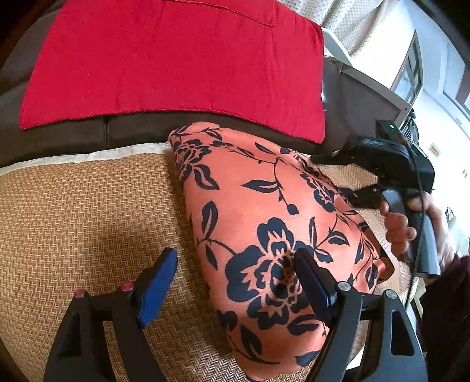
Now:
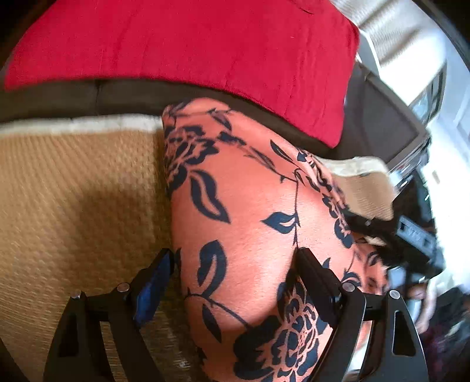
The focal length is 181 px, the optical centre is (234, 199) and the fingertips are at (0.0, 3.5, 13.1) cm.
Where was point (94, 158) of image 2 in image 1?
[116, 176]
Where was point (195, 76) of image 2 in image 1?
[185, 105]
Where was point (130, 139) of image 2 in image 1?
[143, 160]
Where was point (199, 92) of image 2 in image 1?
[191, 117]
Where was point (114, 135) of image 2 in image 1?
[129, 159]
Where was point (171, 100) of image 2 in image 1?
[169, 127]
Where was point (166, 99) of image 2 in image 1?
[165, 127]
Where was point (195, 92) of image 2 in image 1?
[187, 117]
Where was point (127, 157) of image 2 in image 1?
[143, 173]
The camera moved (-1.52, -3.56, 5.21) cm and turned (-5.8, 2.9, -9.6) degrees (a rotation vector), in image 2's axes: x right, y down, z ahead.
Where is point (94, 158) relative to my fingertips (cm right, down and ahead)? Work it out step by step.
Same point in image 1: (116, 176)
Lens distortion: large, but it mostly cancels out here
Corrected for the turn = (116, 176) rotated by (5.8, -2.9, 9.6) degrees = (107, 134)
Disparity in y = 134 - 158 = -24 px
Pixels from centre = 134 - 199 = -65 px
Depth = (focal length · move down - pixels from centre · move ahead) / disparity = (181 · (-3.56) - (-65) · 5.21) / (-24) = (-644.36 - (-338.65)) / (-24) = -305.71 / (-24) = 12.7 cm
Right of the camera ≈ -13.0 cm
Down from the camera ≈ -3.8 cm
From the fingertips = (right, down, depth) - fingertips = (-13.0, -3.8, 12.7) - (0.0, 3.5, 13.1) = (-13.0, -7.3, -0.4) cm
Would the fingertips close on that exact spot? no
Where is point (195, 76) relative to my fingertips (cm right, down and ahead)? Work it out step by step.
Same point in image 1: (185, 105)
Lens distortion: too large to triangulate
Depth ≈ 23.8 cm
Right of the camera ≈ -6.4 cm
Down from the camera ≈ -20.0 cm
From the fingertips = (right, down, depth) - fingertips = (-6.4, -20.0, 23.8) - (0.0, 3.5, 13.1) = (-6.4, -23.5, 10.7) cm
Would the fingertips close on that exact spot? no
